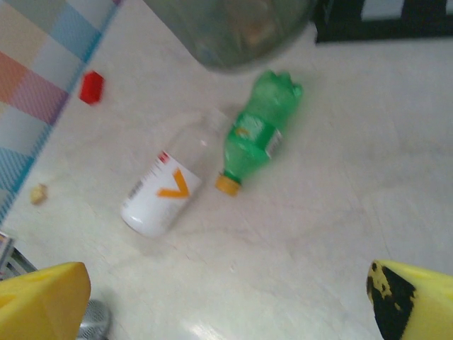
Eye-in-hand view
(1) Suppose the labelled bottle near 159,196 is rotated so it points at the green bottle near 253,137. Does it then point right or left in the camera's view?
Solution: right
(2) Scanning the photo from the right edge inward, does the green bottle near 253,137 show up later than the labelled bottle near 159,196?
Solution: no
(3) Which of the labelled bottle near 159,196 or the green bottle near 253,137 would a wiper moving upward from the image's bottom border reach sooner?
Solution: the labelled bottle
